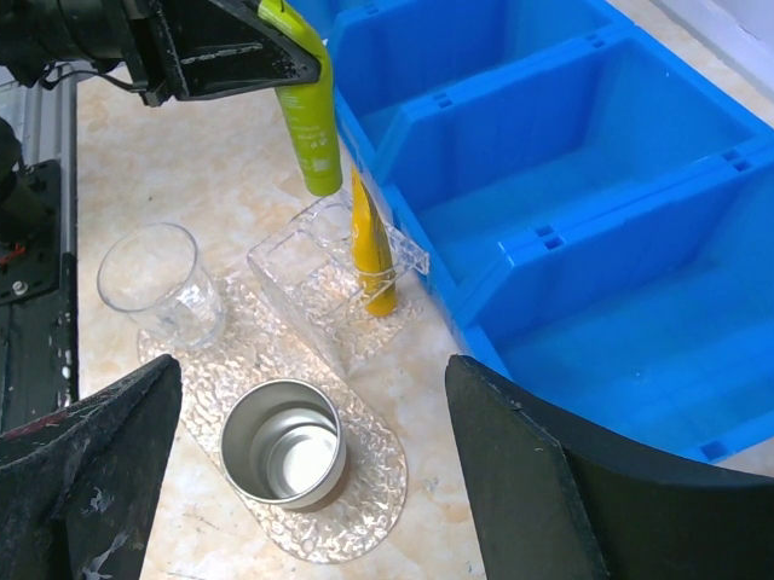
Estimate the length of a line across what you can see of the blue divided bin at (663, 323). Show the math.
Real span ≈ 15.4 cm
Edges: (629, 205), (730, 452)
Span in pixels = √((730 − 629)² + (452 − 205)²) = 267 px
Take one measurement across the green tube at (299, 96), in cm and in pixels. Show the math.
Real span ≈ 3.3 cm
Edges: (279, 101), (331, 89)
Span in pixels = √((331 − 279)² + (101 − 89)²) = 53 px
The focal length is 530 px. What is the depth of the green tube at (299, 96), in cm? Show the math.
Distance from the camera = focal length × real span ÷ span in pixels = 530 × 3.3 ÷ 53 = 33.0 cm
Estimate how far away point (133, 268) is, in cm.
43.4
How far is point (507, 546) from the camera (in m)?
0.103
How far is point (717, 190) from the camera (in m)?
0.335
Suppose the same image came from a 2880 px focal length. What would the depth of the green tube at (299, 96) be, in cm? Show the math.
Distance from the camera = focal length × real span ÷ span in pixels = 2880 × 3.3 ÷ 53 = 179.3 cm
